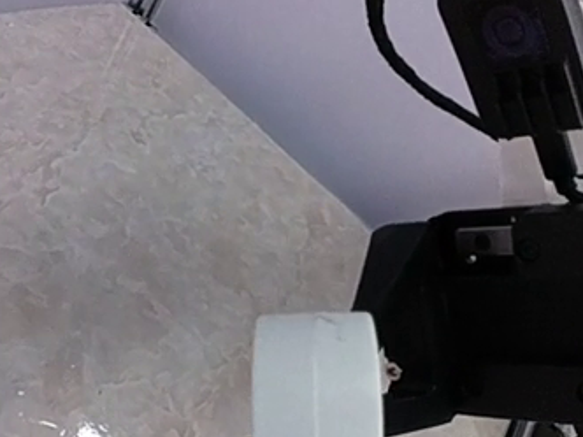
Is pixel (327, 71) more than 50 centimeters from where the picture was taken?
yes
Is it more than 40 centimeters from the camera to pixel (323, 9)?
yes
depth check: pixel (99, 378) vs pixel (547, 193), which is farther
pixel (99, 378)
